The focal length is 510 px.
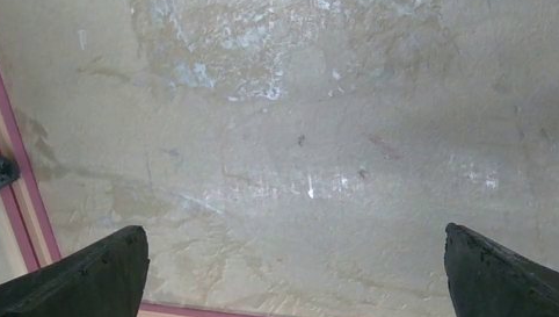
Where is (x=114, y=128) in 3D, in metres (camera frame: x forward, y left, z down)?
(0.265, 0.085, -0.016)

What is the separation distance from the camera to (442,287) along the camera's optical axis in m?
0.213

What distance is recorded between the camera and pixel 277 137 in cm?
22.4

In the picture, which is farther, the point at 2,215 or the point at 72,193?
the point at 2,215

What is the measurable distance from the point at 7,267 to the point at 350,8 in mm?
299

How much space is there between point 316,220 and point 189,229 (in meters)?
0.073

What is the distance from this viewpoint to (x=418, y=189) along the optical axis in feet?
0.666

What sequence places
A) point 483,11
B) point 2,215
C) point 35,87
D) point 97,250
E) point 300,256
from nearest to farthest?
point 97,250 < point 483,11 < point 300,256 < point 35,87 < point 2,215

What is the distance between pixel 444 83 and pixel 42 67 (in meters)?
0.209

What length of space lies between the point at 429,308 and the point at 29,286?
0.172m

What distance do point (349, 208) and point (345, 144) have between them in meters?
0.029

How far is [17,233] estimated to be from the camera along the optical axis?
12.98 inches

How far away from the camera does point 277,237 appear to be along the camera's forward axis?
24.2 cm

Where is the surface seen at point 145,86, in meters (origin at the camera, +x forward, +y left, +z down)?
(0.246, 0.065, -0.035)

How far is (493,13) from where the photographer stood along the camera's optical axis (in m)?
0.169

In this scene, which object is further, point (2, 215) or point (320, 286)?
point (2, 215)

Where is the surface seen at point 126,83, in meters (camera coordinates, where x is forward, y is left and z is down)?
(0.251, 0.075, -0.037)

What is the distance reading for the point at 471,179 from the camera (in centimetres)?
19.2

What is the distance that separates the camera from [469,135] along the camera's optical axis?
18.7cm

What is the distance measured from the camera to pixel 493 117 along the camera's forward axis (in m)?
0.181

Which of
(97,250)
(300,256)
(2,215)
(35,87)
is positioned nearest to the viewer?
(97,250)

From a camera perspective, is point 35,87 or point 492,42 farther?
point 35,87

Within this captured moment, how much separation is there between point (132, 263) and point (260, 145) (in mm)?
104
